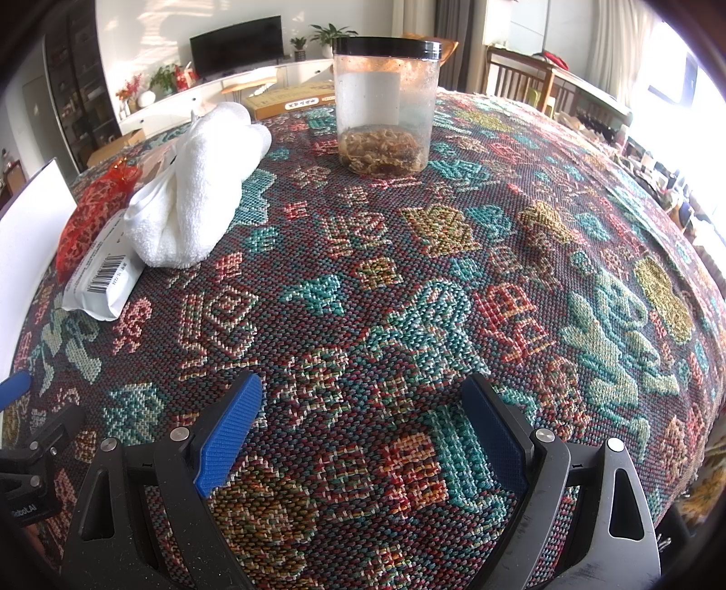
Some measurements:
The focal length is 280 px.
depth order the spot at pixel (249, 108) vs the spot at pixel (159, 346) - farther ... spot at pixel (249, 108)
depth order the spot at pixel (312, 495) vs the spot at pixel (230, 177) - farther ... spot at pixel (230, 177)
depth order the spot at pixel (409, 500) vs the spot at pixel (491, 200) - farther ... spot at pixel (491, 200)
the spot at pixel (264, 307) depth (centimeters) ... 14.2
